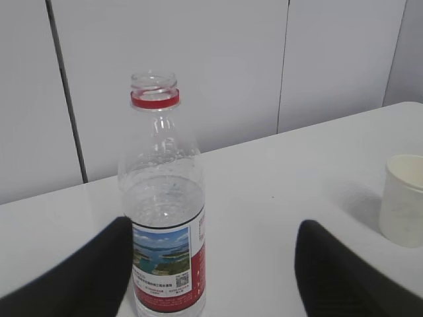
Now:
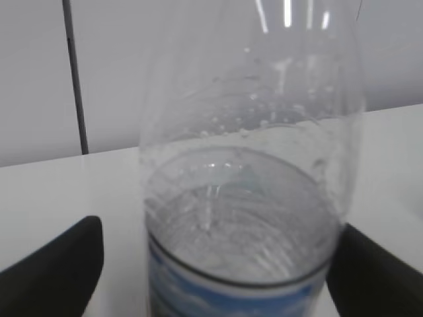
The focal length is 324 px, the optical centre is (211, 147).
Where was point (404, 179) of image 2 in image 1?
[316, 178]
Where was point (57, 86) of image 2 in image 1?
[61, 137]
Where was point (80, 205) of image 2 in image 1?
[86, 218]
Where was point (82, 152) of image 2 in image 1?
[83, 181]
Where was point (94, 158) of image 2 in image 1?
[91, 184]
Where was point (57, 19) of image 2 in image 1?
[59, 93]
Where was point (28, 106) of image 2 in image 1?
[42, 153]
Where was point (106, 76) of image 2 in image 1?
[95, 126]
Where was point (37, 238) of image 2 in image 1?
[60, 242]
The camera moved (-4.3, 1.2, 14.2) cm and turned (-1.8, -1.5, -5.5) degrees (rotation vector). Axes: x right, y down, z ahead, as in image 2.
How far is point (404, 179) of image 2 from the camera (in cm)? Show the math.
Same point in image 1: (316, 178)
Lens distortion: small
Without the rotation = (316, 178) rotated by (1.8, 1.5, 5.5) degrees = (322, 178)
Disparity in x = 322 - 404 = -82 px
Pixels from centre = 322 - 211 = 111 px
Depth = (focal length * move right - pixels from centre * move ahead) / disparity = (324 * (-4.3) - 111 * 14.2) / (-82) = (-1393.2 - 1576.2) / (-82) = -2969.4 / (-82) = 36.2 cm
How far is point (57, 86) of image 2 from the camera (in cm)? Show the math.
Same point in image 1: (61, 137)
Lens distortion: small
Without the rotation = (61, 137) rotated by (1.8, 1.5, 5.5) degrees = (73, 113)
Disparity in y = 113 - 86 = 27 px
Pixels from centre = 113 - 147 = -34 px
Depth = (focal length * move down - pixels from centre * move ahead) / disparity = (324 * 1.2 - (-34) * 14.2) / 27 = (388.8 - (-482.8)) / 27 = 871.6 / 27 = 32.3 cm
